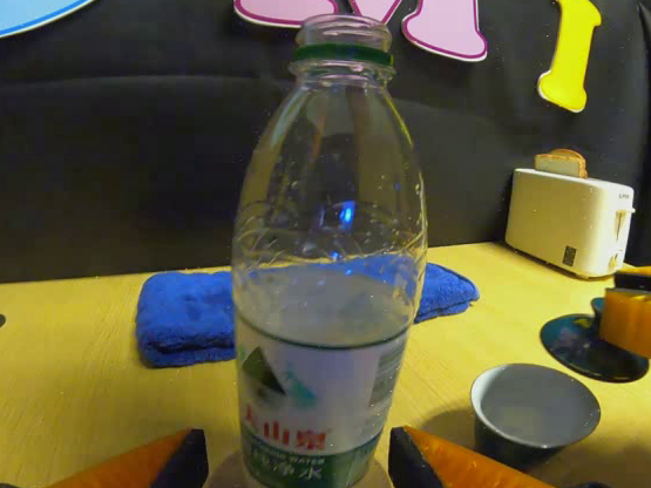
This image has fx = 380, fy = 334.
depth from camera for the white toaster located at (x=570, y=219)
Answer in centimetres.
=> 46.6 cm.
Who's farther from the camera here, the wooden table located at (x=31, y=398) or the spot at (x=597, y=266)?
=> The spot at (x=597, y=266).
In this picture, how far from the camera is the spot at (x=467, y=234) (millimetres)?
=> 562 mm.
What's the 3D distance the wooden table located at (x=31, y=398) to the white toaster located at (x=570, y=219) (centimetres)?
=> 65.1 cm.
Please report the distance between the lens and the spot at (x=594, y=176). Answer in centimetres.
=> 65.6 cm.
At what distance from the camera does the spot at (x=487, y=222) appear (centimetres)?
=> 57.0 cm.
